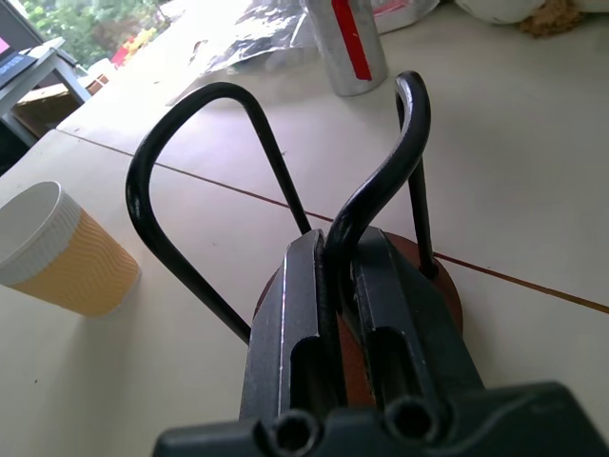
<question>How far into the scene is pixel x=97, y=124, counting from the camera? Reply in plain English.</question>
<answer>The depth is 55.4 centimeters.</answer>
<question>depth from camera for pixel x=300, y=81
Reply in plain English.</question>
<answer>It's roughly 36.9 centimeters from the lens.</answer>
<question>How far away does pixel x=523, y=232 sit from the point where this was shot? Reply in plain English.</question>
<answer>I'd estimate 17.9 centimeters.</answer>
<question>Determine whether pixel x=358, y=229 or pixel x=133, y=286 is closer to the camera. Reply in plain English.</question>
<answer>Pixel x=358, y=229 is in front.</answer>
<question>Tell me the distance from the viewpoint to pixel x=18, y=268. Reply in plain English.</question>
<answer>Roughly 22.6 centimeters from the viewpoint.</answer>
